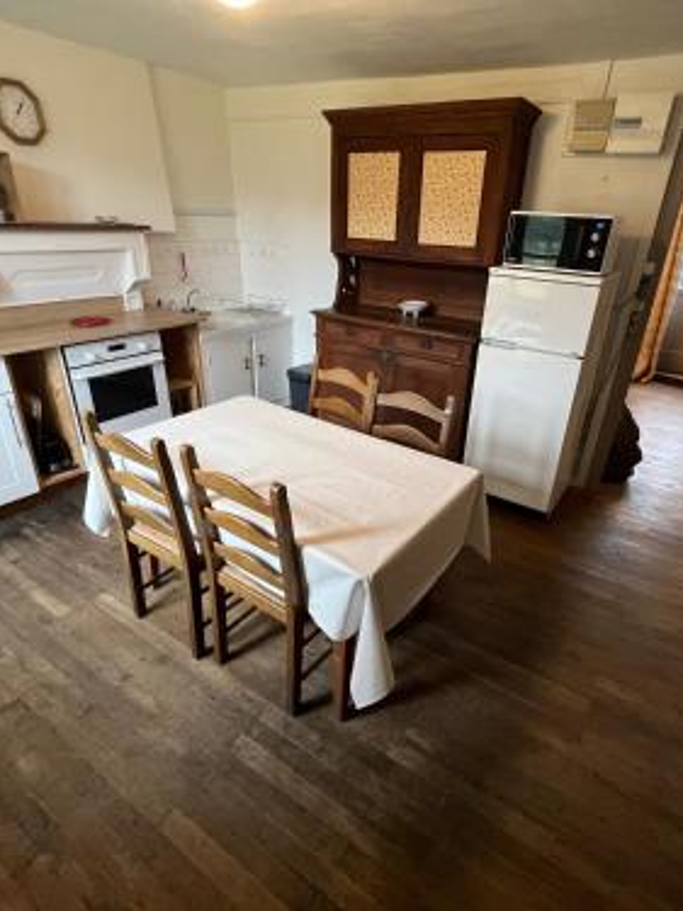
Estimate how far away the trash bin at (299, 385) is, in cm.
385.7
